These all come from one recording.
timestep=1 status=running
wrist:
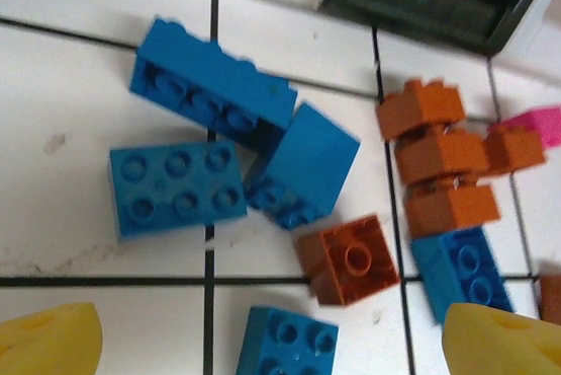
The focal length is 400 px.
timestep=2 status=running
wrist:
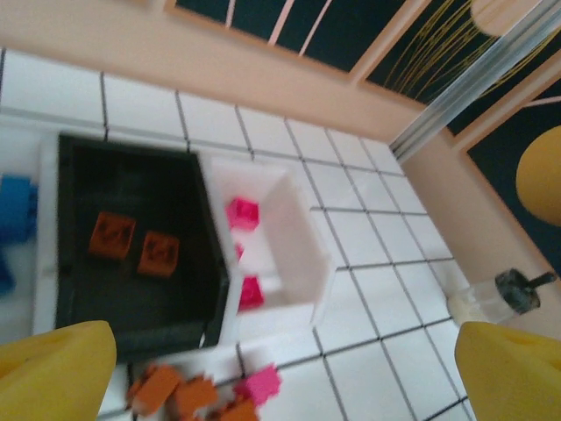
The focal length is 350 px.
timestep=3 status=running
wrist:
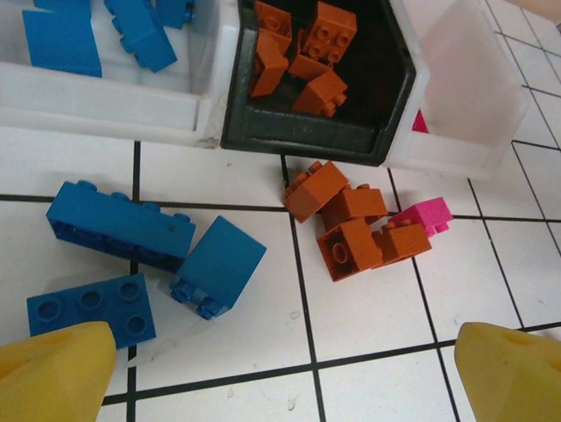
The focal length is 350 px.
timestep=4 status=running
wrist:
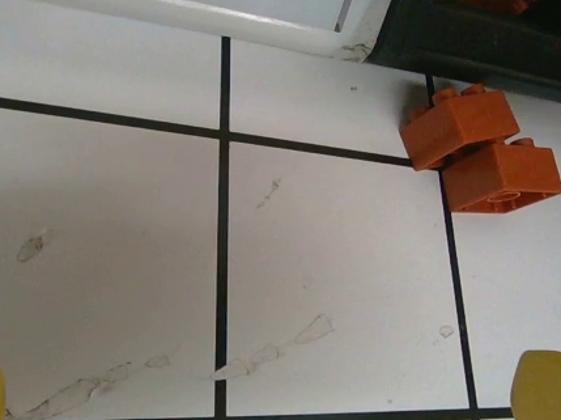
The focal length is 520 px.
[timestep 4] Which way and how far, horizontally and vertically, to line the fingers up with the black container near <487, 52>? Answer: Translate 3.7 in right and 1.1 in up.
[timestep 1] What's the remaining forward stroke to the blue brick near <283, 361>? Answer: That'd be 1.3 in.
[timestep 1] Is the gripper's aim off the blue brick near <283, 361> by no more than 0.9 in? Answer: No
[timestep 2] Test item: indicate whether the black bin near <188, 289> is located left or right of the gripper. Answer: My answer: left.
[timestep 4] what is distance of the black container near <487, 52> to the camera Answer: 8.1 in from the camera.
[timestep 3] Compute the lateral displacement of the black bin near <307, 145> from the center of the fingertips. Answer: My estimate is 0.7 in right.
